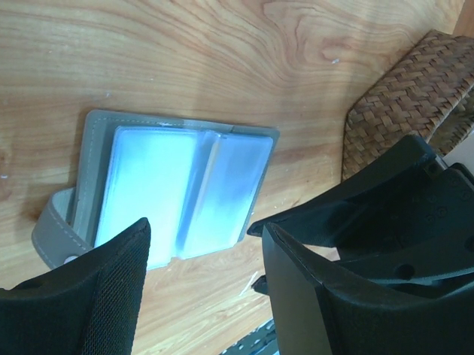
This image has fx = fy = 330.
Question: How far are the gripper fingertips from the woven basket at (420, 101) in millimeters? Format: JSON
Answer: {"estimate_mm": 281}

